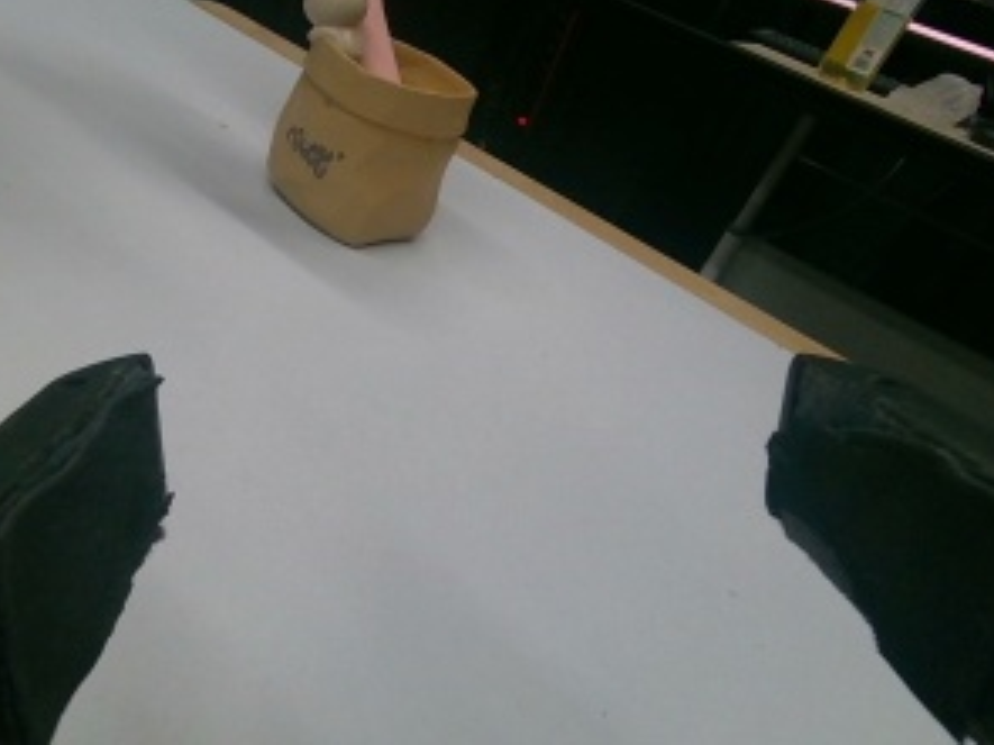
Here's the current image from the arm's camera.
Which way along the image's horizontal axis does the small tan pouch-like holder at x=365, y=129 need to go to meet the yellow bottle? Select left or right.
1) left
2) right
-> 2
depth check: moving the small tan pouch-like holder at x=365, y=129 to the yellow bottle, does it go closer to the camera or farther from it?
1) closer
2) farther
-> 2
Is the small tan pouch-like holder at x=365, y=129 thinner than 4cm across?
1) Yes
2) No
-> 2
